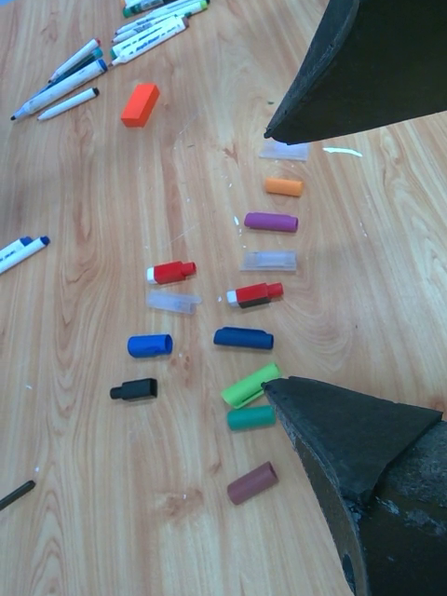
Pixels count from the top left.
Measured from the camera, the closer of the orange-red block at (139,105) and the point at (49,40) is the orange-red block at (139,105).
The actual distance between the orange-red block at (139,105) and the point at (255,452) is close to 0.351 meters.
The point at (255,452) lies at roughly 0.268 meters from the camera.
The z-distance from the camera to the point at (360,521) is 0.072 meters.
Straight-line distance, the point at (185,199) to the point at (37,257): 0.158 meters.
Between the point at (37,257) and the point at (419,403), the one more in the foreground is the point at (419,403).
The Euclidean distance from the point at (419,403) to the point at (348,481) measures 0.191 meters.
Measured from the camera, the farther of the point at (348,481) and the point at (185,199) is the point at (185,199).
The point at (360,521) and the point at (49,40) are 0.691 meters apart.
